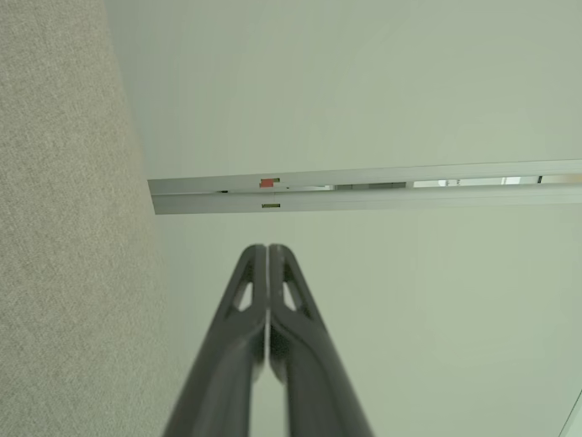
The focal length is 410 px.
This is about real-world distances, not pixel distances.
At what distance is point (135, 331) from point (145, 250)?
0.269 ft

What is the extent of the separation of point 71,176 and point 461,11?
0.63 m

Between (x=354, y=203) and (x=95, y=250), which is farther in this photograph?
(x=354, y=203)

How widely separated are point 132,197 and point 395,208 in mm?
552

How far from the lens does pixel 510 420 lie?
1.09 meters

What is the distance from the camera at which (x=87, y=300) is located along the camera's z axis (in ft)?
0.89

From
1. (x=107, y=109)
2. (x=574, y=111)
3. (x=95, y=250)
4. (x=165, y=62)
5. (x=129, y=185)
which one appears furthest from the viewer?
(x=574, y=111)

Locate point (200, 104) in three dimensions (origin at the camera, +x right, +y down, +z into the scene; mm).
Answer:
(-155, -196, 698)

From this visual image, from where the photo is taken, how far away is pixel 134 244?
14.53 inches

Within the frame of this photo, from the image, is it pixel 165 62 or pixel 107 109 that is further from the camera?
pixel 165 62

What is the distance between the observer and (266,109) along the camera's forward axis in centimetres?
70.6

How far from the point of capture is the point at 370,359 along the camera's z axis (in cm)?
98.3

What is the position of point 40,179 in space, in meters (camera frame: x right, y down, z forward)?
(-0.147, -0.023, 0.227)

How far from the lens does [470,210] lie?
81.1 cm

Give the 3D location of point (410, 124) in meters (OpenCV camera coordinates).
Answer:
(0.203, -0.161, 0.728)

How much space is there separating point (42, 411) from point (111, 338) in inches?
3.56

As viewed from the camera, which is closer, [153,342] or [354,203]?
[153,342]

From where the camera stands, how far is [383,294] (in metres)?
0.90

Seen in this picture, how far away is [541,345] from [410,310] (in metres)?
0.33

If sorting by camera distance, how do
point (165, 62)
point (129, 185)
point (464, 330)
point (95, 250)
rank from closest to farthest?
1. point (95, 250)
2. point (129, 185)
3. point (165, 62)
4. point (464, 330)

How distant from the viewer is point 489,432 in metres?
1.12

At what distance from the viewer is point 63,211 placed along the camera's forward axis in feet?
0.82

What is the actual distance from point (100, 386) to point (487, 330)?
2.919ft
